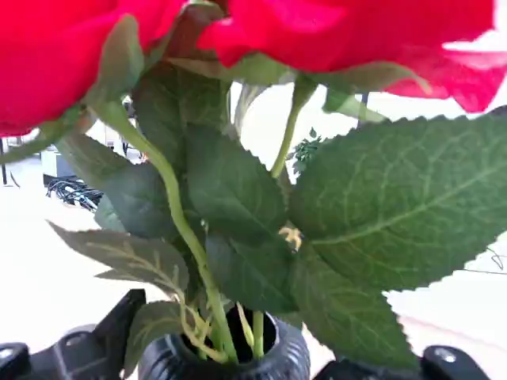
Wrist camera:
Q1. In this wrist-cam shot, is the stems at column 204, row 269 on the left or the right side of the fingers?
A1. Left

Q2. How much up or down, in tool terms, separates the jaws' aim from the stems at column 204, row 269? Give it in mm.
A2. Up by 21 mm

